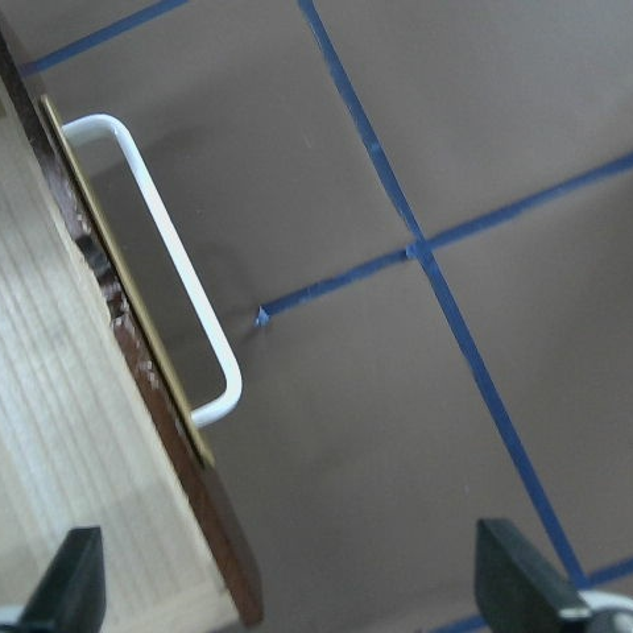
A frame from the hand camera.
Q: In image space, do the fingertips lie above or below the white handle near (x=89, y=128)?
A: below
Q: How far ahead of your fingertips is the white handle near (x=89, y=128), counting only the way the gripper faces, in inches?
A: 6.6
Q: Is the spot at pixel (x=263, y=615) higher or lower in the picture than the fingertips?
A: lower
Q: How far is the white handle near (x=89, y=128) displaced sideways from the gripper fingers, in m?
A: left: 0.089
